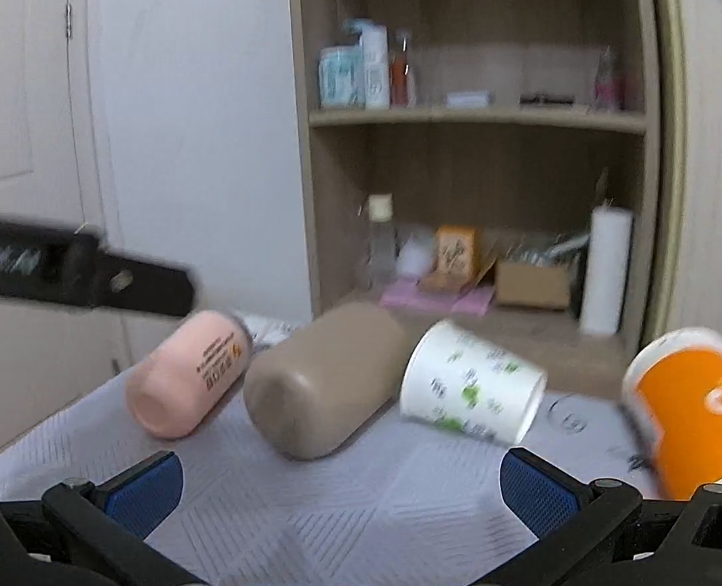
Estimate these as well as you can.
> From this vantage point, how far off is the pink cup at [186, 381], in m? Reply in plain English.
About 0.315 m from the camera.
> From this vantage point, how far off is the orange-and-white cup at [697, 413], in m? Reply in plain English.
About 0.227 m from the camera.
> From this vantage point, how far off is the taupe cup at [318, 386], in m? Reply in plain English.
About 0.279 m from the camera.
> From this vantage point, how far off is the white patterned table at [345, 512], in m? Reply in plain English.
About 0.257 m from the camera.
